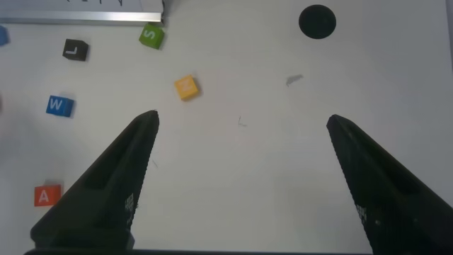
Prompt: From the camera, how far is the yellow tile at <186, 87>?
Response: 34.8 cm

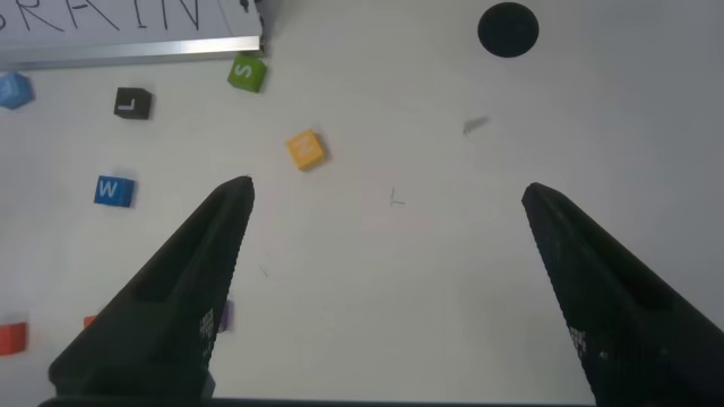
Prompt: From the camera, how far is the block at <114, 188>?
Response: 37.0 cm

